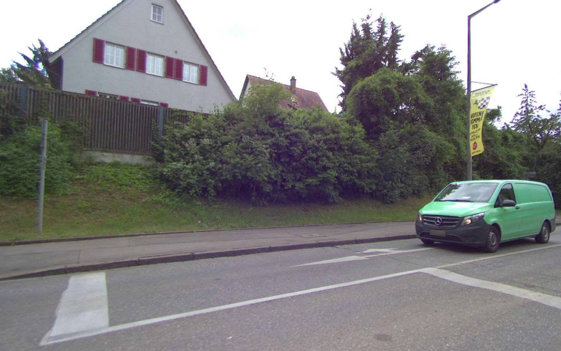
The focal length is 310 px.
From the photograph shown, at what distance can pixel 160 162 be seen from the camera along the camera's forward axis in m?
11.4

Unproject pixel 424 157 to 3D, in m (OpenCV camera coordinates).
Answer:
(7.98, -0.93, 17.10)

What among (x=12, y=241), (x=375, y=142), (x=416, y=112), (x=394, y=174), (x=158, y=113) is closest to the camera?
(x=12, y=241)

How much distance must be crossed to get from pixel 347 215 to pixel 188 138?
22.9 feet

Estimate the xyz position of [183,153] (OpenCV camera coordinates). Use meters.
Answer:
(-3.67, -0.78, 11.82)

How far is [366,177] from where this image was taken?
15.0 meters

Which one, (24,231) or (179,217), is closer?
(24,231)

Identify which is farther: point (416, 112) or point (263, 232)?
point (416, 112)

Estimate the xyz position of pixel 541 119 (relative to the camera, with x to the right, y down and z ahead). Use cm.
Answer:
(2337, -482, 2750)

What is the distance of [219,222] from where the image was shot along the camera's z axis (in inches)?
392

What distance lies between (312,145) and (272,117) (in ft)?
6.66

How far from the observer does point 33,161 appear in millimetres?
9261

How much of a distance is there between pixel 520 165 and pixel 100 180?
26.9 meters

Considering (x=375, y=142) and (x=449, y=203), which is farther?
(x=375, y=142)

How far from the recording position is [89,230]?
805 cm

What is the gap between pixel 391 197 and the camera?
15.7m

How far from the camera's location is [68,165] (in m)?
10.5

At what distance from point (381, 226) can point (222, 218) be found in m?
5.66

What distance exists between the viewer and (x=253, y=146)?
37.6 ft

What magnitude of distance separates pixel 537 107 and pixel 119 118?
1335 inches

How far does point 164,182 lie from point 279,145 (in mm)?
4447

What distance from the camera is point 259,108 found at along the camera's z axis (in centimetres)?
1228

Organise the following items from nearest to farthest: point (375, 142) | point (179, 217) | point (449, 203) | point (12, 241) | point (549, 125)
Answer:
point (12, 241)
point (449, 203)
point (179, 217)
point (375, 142)
point (549, 125)
